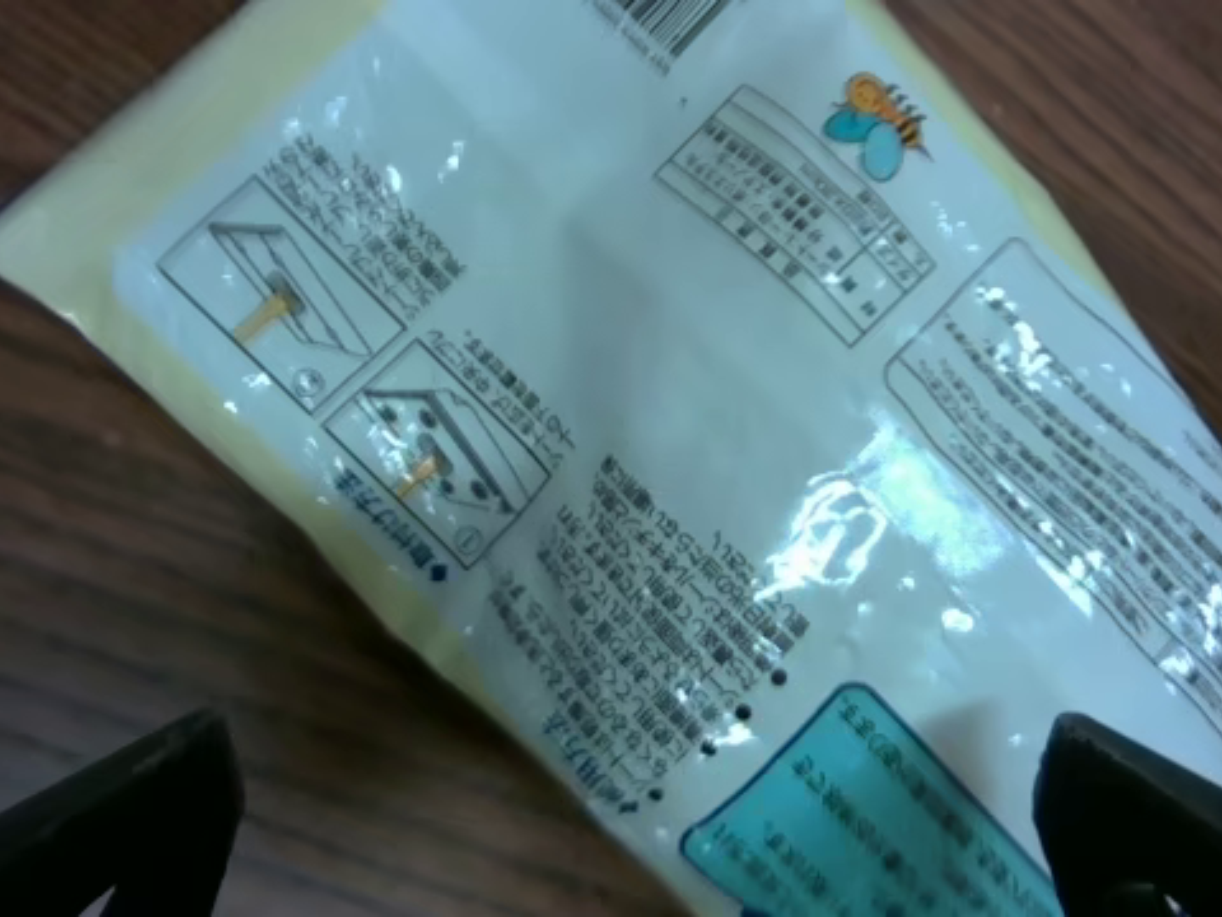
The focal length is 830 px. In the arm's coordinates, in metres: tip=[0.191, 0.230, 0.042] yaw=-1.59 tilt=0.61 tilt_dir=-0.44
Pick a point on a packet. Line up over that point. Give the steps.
Packet: at (599, 284)
Going straight down, the gripper lands at: (595, 726)
Offset right in the picture: about 0.000 m
Offset up in the picture: about 0.063 m
Picture right, in the arm's axes = (cos(yaw), sin(yaw)) = (cos(-1.59), sin(-1.59)) = (-0.019, -1.000)
Picture up, in the arm's axes = (-sin(yaw), cos(yaw)) = (1.000, -0.019)
Move = offset right * picture right + offset up * picture up = 0.000 * (-0.019, -1.000) + 0.063 * (1.000, -0.019) = (0.063, -0.001) m
Goal = tip + move = (0.191, 0.230) + (0.063, -0.001) = (0.254, 0.229) m
Distance to move = sqrt(0.063^2 + (-0.001)^2) = 0.063 m
Lined up already (within 0.02 m)? 0.063 >= 0.02, so no
